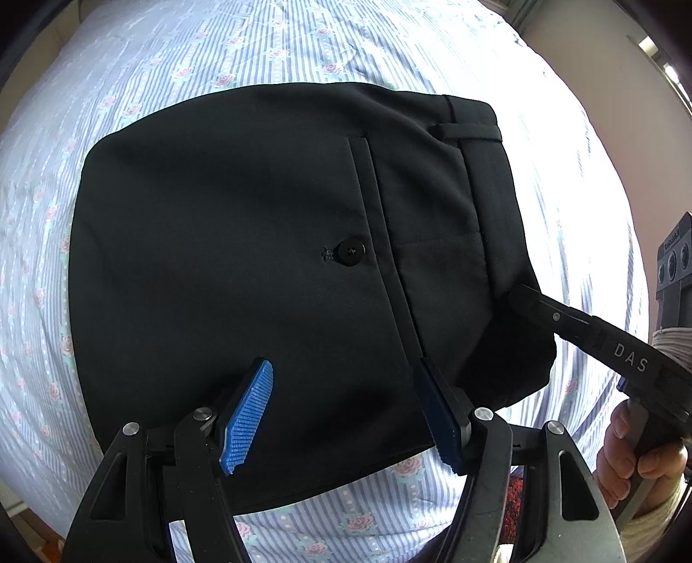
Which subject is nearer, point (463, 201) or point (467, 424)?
point (467, 424)

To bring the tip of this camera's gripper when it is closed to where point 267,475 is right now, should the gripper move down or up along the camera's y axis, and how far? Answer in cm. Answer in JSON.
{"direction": "down", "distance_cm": 7.6}

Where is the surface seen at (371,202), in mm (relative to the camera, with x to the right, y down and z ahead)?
(19, -58, 157)

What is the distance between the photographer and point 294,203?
15.0 cm

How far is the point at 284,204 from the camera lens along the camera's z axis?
149 millimetres

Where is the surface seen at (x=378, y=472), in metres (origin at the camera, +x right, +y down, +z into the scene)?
(0.026, 0.123, 0.153)

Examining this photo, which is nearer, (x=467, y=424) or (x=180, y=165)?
(x=467, y=424)

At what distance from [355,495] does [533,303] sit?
7.13 inches

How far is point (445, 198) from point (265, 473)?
212 millimetres

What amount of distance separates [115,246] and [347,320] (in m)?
0.161

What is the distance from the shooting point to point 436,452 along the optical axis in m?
0.160

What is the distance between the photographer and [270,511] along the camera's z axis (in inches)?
5.79

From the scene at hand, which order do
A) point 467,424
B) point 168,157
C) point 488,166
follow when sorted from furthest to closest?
point 488,166 > point 168,157 > point 467,424

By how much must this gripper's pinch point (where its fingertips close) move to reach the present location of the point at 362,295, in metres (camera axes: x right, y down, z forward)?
(0.013, -0.035, 0.022)

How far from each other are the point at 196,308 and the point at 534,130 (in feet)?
1.286

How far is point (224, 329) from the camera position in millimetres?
137

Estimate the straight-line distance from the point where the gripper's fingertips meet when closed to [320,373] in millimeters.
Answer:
21

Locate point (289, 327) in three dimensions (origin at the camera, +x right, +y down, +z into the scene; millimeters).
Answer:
(-29, 17, 144)

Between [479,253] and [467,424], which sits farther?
[479,253]

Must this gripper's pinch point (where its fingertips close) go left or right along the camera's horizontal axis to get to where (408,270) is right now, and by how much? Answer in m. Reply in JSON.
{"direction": "right", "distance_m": 0.041}

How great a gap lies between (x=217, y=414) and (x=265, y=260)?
0.301 ft

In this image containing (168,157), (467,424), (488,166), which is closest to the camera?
(467,424)

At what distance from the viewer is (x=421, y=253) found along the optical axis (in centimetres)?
16.0

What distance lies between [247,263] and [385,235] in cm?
8.3

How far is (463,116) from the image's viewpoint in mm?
163

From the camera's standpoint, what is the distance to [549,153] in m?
0.211

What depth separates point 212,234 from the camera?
139mm
